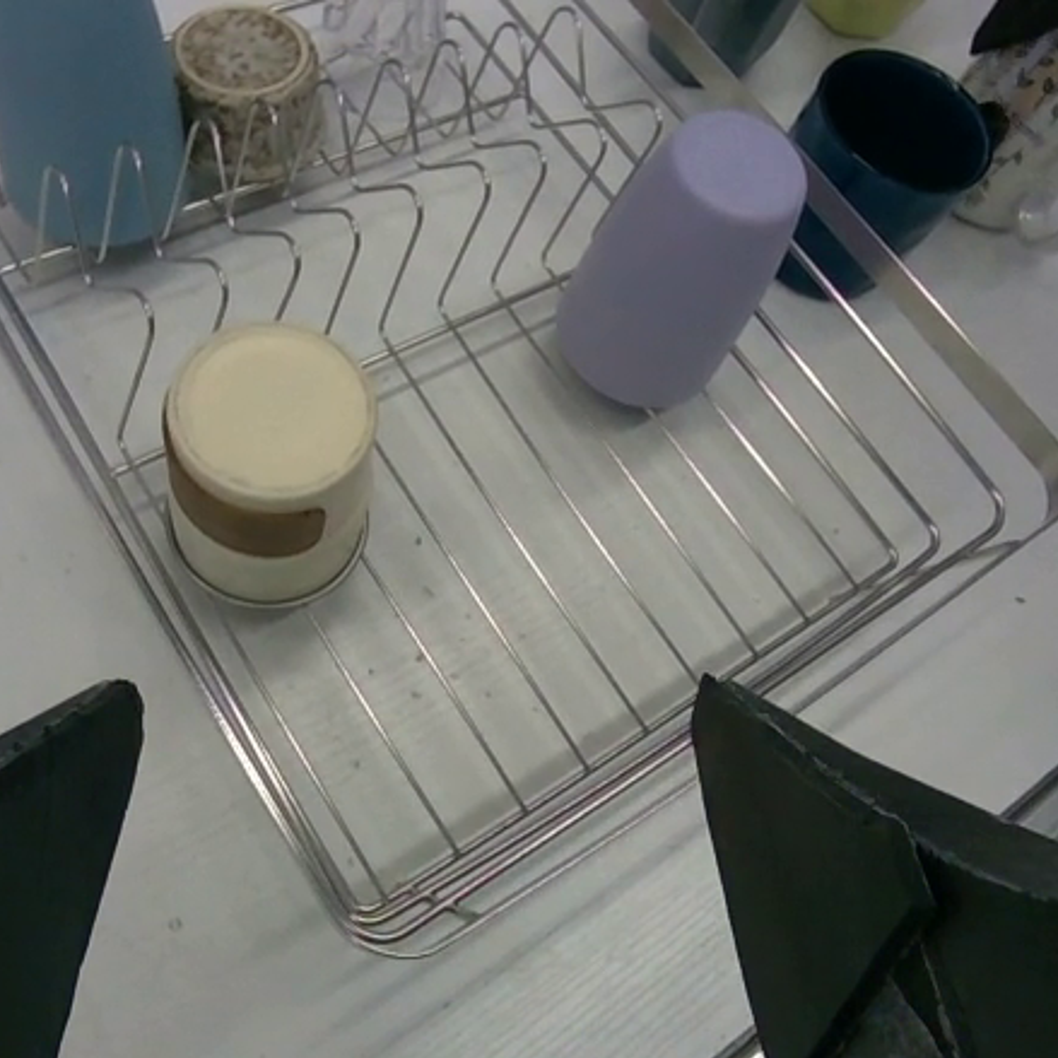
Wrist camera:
Measured horizontally, which side edge of the photo is a shorter distance from the light blue cup at pixel (73, 71): right or left?
Left.
If objects in the photo were listed from top to bottom, which of the lavender cup at pixel (673, 275) or the light blue cup at pixel (73, 71) would come later?
The lavender cup.
Suppose a light puff of air blows the lavender cup at pixel (673, 275) slightly toward the camera's right. Do the lavender cup at pixel (673, 275) and the light blue cup at pixel (73, 71) end up closer together or further apart?
Further apart.
